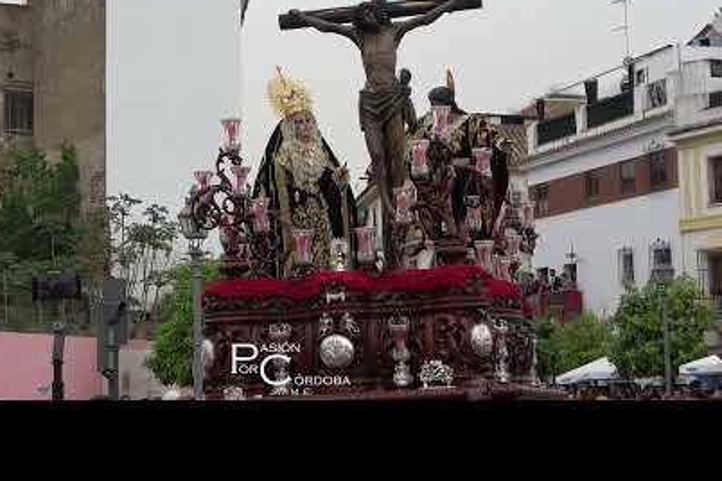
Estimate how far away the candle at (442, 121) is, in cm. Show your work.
Opposite edges: (441, 105), (441, 140)
Real size ~ 33.4 cm
Size in the image = 140 - 105 = 35 px
Focal length ~ 1590 px
Distance = focal length * real size / size in the image = 1590 * 33.4 / 35 = 1517.3 cm
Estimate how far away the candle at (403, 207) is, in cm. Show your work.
Opposite edges: (403, 186), (403, 223)
Real size ~ 36.8 cm
Size in the image = 223 - 186 = 37 px
Distance = focal length * real size / size in the image = 1590 * 36.8 / 37 = 1581.4 cm
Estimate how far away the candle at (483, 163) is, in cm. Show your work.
Opposite edges: (482, 147), (482, 176)
Real size ~ 29.1 cm
Size in the image = 176 - 147 = 29 px
Distance = focal length * real size / size in the image = 1590 * 29.1 / 29 = 1595.5 cm
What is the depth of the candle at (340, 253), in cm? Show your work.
Opposite edges: (339, 238), (339, 271)
Real size ~ 34.5 cm
Size in the image = 271 - 238 = 33 px
Distance = focal length * real size / size in the image = 1590 * 34.5 / 33 = 1662.3 cm
